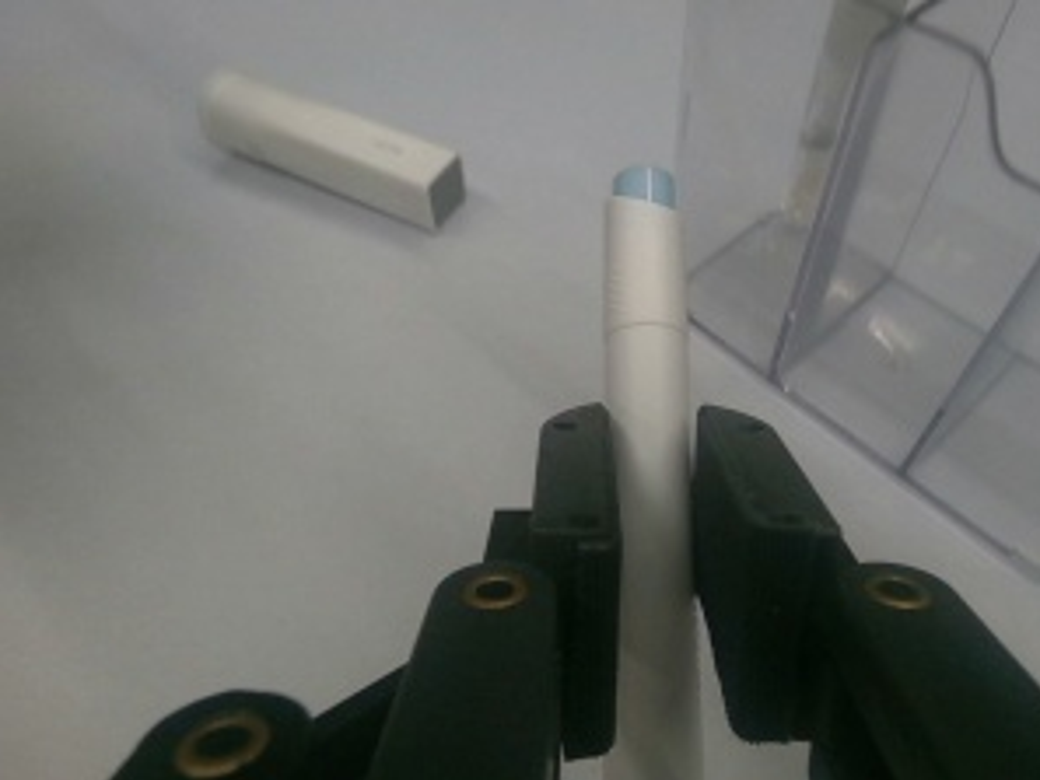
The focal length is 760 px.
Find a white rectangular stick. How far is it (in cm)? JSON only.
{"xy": [334, 145], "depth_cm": 23.2}
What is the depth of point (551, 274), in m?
0.229
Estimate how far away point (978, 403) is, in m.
0.153
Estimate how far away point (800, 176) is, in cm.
15.3
